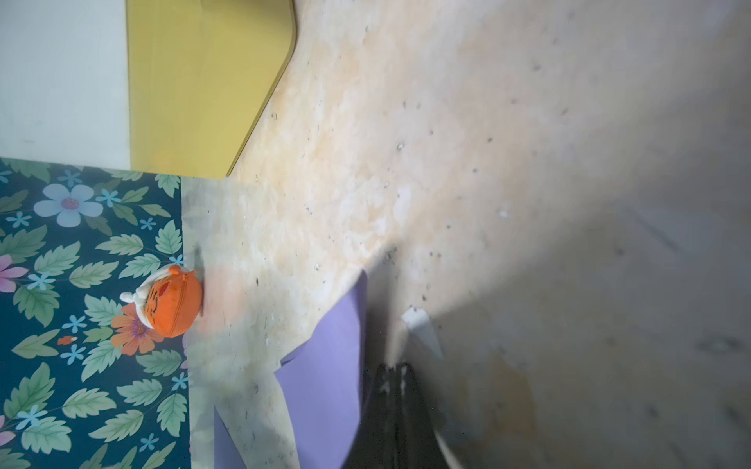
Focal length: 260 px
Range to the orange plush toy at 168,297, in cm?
Looks like 36.5 centimetres.
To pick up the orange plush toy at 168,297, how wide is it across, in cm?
9.9 centimetres, roughly.
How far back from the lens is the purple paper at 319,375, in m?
0.135 metres.
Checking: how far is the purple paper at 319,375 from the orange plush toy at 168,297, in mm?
Looks like 354 millimetres.
